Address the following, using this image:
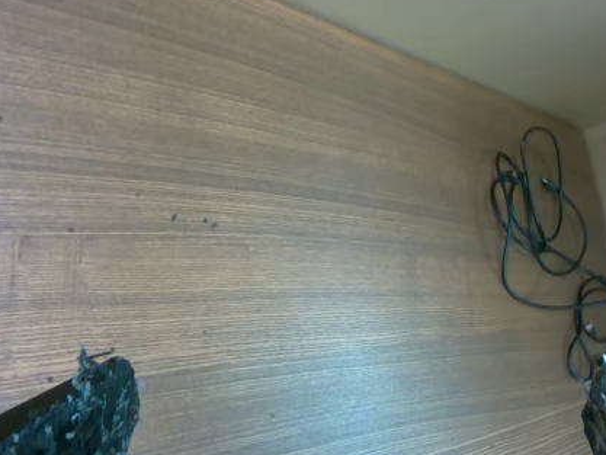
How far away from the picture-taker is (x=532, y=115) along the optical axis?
0.795 metres

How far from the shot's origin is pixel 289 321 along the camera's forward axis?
1.445 ft

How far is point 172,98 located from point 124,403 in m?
0.376

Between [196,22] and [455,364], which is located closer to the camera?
[196,22]

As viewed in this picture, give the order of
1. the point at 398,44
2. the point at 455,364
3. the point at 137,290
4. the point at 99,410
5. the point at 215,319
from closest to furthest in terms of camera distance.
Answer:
the point at 99,410 < the point at 137,290 < the point at 215,319 < the point at 455,364 < the point at 398,44

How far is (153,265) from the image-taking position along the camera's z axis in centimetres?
38.9

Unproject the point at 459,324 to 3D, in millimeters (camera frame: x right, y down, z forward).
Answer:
(194, 120, 563)

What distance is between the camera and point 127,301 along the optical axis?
0.373m

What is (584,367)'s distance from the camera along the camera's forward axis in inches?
27.38

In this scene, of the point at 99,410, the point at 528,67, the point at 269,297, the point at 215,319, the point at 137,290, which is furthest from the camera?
the point at 528,67

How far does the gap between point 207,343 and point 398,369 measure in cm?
21.2

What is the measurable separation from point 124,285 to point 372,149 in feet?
1.024

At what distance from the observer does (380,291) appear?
0.506 m

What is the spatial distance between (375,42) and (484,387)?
0.461 meters

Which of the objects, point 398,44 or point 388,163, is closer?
point 388,163

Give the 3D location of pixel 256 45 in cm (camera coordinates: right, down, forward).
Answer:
(-4.7, -18.9, 49.9)

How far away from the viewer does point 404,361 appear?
0.501m

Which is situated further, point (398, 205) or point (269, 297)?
point (398, 205)

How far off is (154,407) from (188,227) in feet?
0.463

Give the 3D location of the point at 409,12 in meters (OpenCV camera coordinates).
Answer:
(0.130, -0.264, 0.561)

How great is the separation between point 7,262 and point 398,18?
48.2cm

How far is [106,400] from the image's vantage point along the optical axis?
3.55 inches

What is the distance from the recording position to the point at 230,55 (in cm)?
47.8
